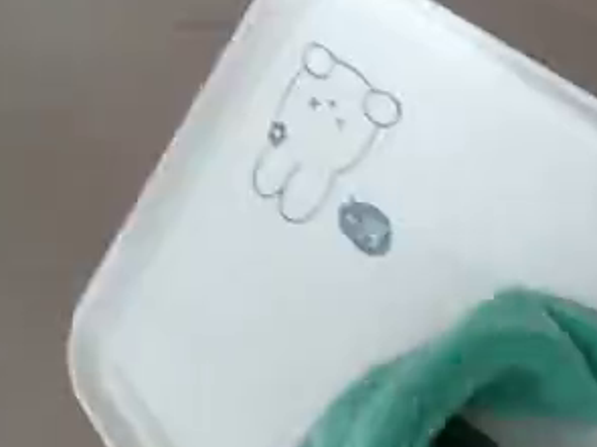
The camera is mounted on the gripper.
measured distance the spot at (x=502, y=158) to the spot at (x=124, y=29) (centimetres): 23.5
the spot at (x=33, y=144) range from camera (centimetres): 44.8
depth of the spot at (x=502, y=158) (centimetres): 25.0
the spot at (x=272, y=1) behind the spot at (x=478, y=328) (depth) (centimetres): 12.4
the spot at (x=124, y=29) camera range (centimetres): 41.4
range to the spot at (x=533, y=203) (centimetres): 23.8
